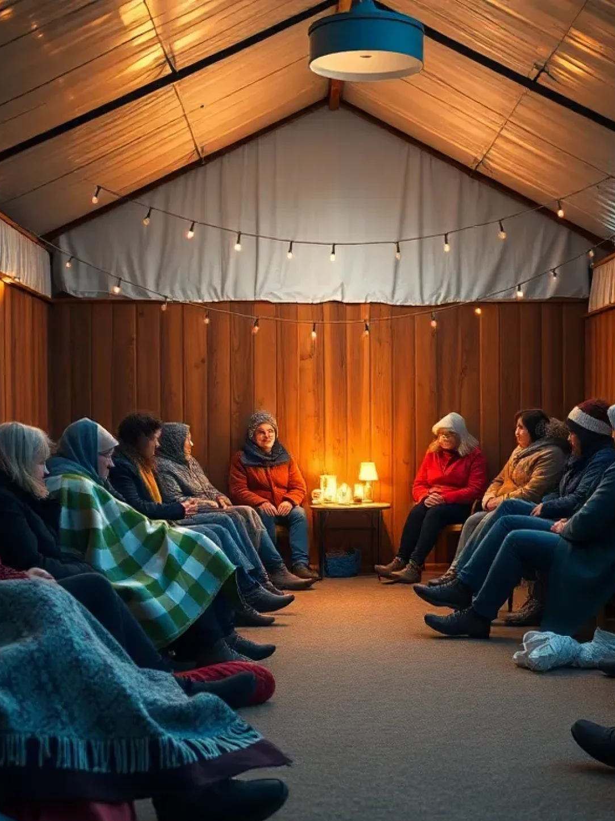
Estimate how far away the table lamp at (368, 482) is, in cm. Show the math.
Endpoints: (367, 461), (369, 502)
Physical size ≈ 30.4 cm
Size in pixels = sqrt((369 - 367)^2 + (502 - 461)^2) = 41 px
Focal length ≈ 1130 px
Distance from the camera = focal length * physical size / size in pixels = 1130 * 30.4 / 41 = 837.9 cm
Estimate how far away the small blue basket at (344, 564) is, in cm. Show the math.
Endpoints: (323, 563), (360, 563)
Physical size ≈ 26.8 cm
Size in pixels = 360 - 323 = 37 px
Distance from the camera = focal length * physical size / size in pixels = 1130 * 26.8 / 37 = 818.5 cm
